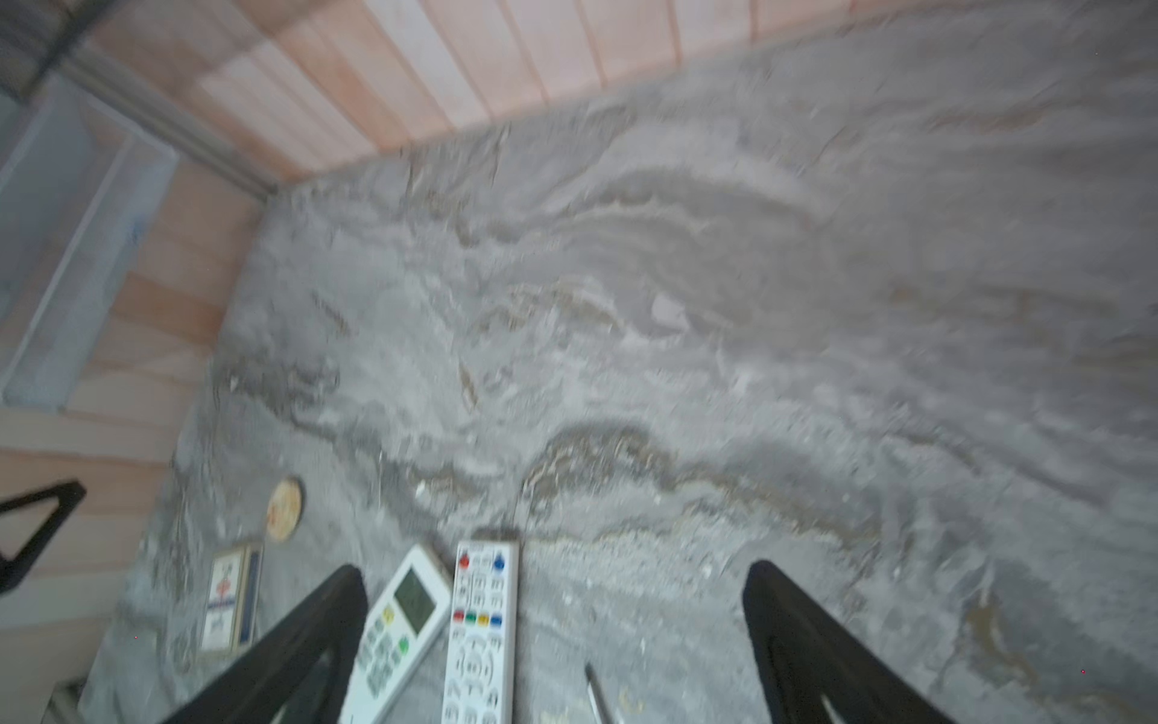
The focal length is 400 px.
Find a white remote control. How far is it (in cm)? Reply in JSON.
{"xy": [480, 657], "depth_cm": 27.2}
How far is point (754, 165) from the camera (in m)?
0.30
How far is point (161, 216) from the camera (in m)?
0.62
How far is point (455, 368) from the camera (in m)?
0.38
